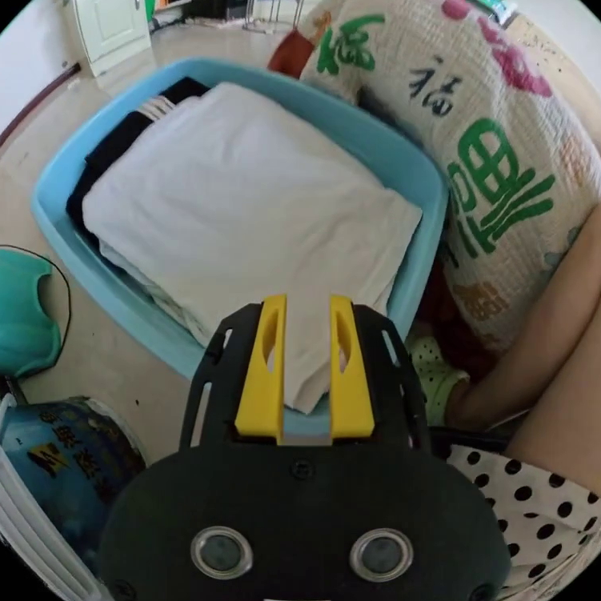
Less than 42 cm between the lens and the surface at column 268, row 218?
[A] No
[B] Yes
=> B
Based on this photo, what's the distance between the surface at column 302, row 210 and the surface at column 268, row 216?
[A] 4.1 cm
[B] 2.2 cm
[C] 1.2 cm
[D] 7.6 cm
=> A
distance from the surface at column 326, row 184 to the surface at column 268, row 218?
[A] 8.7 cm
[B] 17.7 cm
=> A
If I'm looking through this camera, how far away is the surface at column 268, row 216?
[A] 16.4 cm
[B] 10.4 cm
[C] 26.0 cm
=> C
